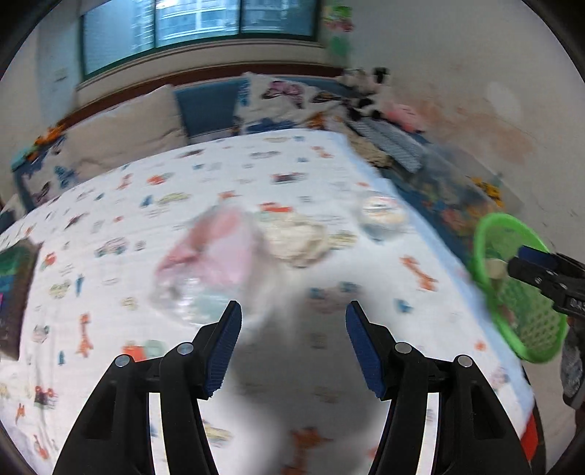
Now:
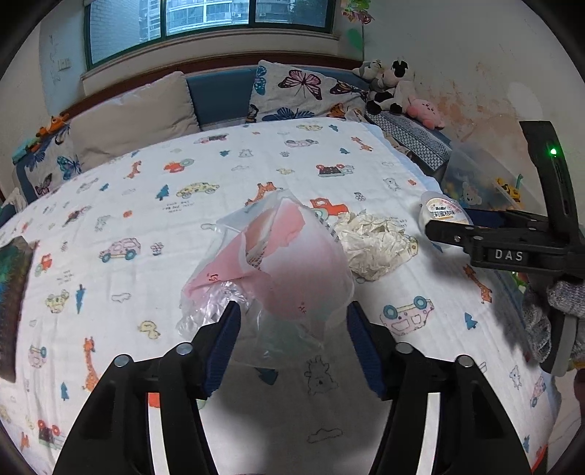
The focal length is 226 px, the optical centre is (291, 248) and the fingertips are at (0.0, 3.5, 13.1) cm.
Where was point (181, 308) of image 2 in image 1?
[154, 286]
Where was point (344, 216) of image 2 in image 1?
[283, 215]
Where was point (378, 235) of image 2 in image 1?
[299, 228]
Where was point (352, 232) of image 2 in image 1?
[280, 227]
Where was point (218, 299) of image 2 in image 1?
[175, 275]
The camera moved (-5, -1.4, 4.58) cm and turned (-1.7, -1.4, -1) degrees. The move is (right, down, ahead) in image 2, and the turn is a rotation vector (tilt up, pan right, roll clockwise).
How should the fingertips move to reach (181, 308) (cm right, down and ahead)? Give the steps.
In image 1: (154, 286)
Lens distortion: significant, but it mostly cancels in the depth
Corrected for the turn = (154, 286) rotated by (1.7, 1.4, 1) degrees = (161, 276)
Disparity in y = 276 − 308 = -32 px
Pixels from centre = 276 − 248 = 28 px
Depth = (focal length × move down − pixels from centre × move ahead) / disparity = (226 × (-1.4) − 28 × 4.58) / (-32) = (-316.4 − 128.24) / (-32) = -444.64 / (-32) = 13.9 cm
Right of the camera ≈ -7.6 cm
Down from the camera ≈ 4.1 cm
From the fingertips = (right, down, depth) − fingertips = (-7.6, 4.1, 13.9) − (0.0, 3.5, 13.1) = (-7.6, 0.6, 0.8) cm
Between the fingers? no
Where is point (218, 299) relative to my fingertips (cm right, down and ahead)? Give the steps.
In image 1: (175, 275)
Lens distortion: too large to triangulate
Depth ≈ 12.4 cm
Right of the camera ≈ -4.2 cm
Down from the camera ≈ 2.9 cm
From the fingertips = (right, down, depth) − fingertips = (-4.2, 2.9, 12.4) − (0.0, 3.5, 13.1) = (-4.2, -0.6, -0.7) cm
Between the fingers? maybe
